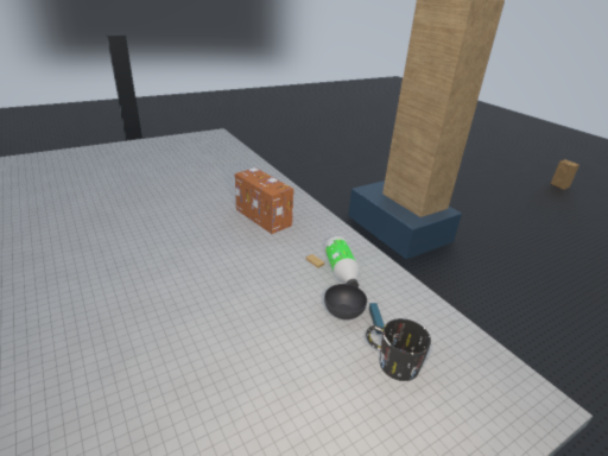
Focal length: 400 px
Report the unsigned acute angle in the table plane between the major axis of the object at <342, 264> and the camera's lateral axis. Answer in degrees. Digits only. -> 80
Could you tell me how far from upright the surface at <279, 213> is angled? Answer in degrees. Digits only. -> 0
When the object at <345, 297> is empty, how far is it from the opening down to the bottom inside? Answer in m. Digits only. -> 0.044
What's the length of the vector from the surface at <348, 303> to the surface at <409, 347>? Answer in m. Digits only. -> 0.188
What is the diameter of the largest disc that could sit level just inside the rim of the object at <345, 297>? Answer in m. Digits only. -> 0.101
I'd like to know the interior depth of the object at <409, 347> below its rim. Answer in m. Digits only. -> 0.084
